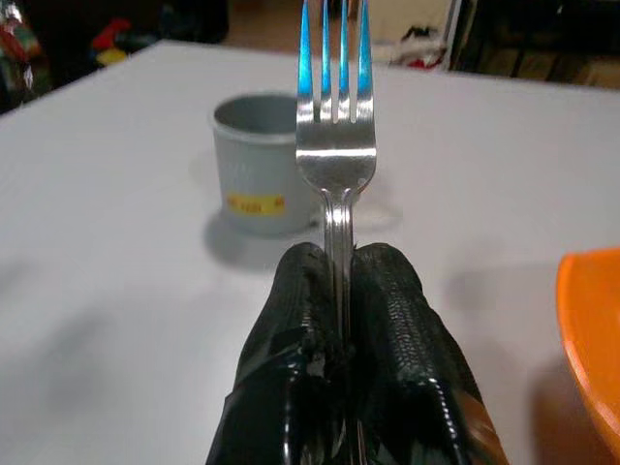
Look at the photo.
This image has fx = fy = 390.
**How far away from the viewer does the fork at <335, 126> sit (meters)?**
approx. 0.120 m

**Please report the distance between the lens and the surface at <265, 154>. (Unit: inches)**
approx. 8.8 in

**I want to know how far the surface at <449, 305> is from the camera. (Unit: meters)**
approx. 0.234 m

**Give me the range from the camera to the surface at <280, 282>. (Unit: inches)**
approx. 3.1 in

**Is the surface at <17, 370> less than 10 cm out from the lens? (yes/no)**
no

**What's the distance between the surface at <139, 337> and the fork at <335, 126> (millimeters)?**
approx. 159 mm

